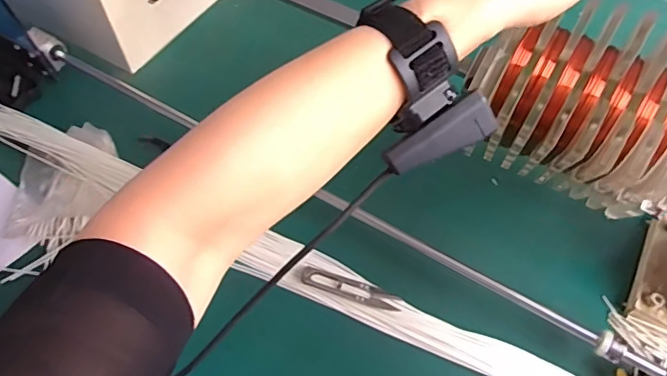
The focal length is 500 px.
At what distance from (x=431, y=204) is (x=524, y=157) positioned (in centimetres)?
12.2

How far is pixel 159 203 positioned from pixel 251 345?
11.31 inches

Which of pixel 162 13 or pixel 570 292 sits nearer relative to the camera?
pixel 570 292

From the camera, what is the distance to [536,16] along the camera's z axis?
0.970 ft

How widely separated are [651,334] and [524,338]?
12.0 centimetres

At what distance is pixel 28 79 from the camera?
634mm

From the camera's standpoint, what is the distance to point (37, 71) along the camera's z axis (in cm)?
64.7

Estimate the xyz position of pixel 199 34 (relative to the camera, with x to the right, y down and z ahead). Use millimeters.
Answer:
(-200, -227, 737)

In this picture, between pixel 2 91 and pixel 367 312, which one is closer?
pixel 367 312

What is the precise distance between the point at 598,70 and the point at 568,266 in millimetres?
253

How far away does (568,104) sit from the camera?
534mm

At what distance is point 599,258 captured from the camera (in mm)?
520

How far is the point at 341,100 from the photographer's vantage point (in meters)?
0.26

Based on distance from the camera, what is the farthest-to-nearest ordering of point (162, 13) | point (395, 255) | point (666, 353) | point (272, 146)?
1. point (162, 13)
2. point (395, 255)
3. point (666, 353)
4. point (272, 146)

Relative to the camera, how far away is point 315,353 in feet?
1.62

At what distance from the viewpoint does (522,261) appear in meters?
0.57

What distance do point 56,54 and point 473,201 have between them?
55.5cm

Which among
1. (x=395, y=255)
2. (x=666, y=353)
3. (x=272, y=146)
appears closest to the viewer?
(x=272, y=146)

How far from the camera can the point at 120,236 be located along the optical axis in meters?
0.23

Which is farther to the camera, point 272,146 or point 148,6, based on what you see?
point 148,6

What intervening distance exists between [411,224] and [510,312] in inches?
6.14

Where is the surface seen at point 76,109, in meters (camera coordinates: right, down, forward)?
(-0.341, -0.104, 0.660)

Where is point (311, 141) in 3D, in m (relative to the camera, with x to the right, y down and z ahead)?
(-0.011, -0.024, 0.252)
